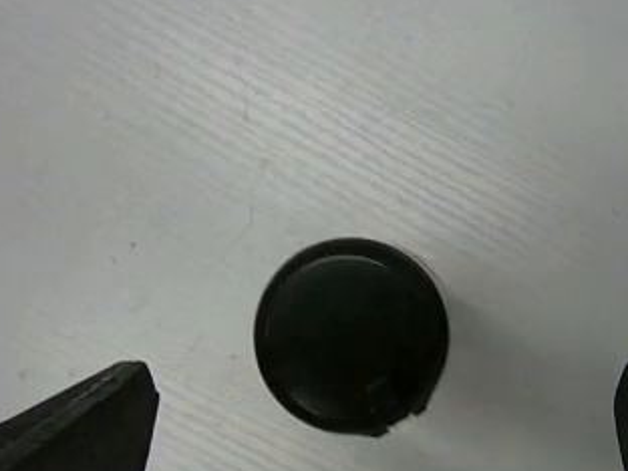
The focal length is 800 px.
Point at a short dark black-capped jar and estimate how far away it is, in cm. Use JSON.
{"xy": [353, 323], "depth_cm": 20.8}
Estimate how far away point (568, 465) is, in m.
0.260
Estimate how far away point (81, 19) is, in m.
0.268
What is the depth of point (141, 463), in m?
0.143
